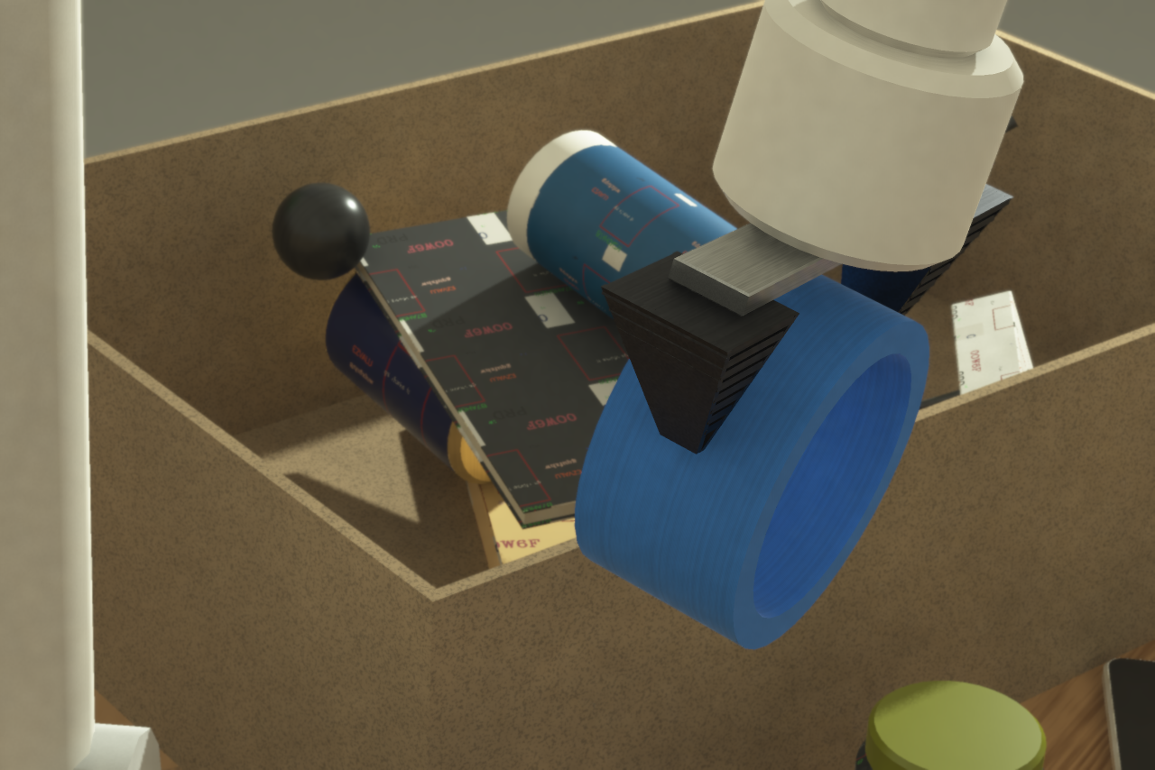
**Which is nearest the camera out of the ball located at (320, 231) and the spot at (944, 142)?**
the spot at (944, 142)

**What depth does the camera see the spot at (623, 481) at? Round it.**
0.7 m

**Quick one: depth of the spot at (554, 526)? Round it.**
1.2 m

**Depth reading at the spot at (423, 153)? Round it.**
1.4 m

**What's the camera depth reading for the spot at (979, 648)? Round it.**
1.1 m

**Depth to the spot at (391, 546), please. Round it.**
1.3 m

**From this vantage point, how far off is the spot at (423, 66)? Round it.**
4.0 m

